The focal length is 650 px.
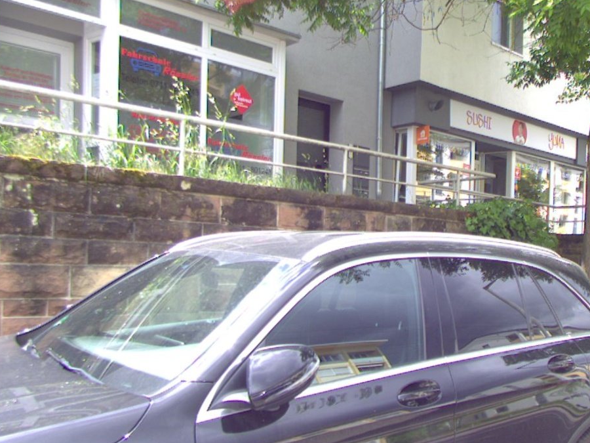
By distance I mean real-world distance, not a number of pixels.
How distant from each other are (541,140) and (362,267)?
13.0m

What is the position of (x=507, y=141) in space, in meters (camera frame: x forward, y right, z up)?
(13.53, 4.46, 1.61)

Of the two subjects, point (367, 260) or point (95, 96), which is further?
point (95, 96)

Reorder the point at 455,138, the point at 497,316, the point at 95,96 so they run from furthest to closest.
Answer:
the point at 455,138 > the point at 95,96 > the point at 497,316

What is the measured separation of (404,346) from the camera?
3918 mm

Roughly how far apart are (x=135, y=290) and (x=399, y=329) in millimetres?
1587

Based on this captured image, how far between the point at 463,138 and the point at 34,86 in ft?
34.1

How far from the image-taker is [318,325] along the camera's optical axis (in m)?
3.21

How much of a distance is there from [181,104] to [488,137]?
9.66 metres

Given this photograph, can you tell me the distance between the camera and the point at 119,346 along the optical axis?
10.7ft

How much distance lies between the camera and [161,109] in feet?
15.7

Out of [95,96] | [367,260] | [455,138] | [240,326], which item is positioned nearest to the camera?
[367,260]

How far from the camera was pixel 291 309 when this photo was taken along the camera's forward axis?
90.4 inches

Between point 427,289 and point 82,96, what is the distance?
2.84 m

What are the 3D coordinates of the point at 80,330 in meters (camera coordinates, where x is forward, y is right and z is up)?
(3.15, -1.01, -0.50)

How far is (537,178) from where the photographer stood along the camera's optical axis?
62.8 ft

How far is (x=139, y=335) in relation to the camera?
332cm

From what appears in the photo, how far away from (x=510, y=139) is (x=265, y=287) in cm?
1237

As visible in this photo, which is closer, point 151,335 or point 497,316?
point 497,316

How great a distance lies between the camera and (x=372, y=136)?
11785 mm

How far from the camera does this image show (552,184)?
588 inches

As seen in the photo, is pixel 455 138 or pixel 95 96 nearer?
pixel 95 96

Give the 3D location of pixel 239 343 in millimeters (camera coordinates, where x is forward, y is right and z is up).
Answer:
(3705, -310, -670)
